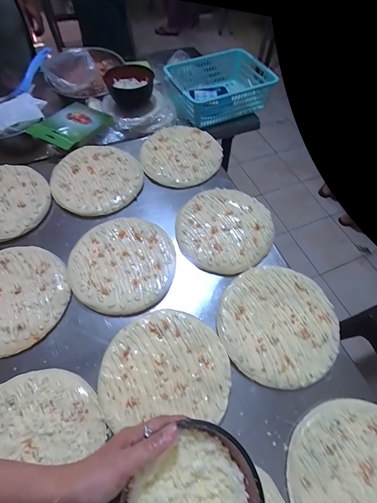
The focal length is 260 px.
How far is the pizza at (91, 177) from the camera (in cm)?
59.7
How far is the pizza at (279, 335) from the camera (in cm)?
44.8
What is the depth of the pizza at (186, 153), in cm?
63.5
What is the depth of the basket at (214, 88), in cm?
84.8
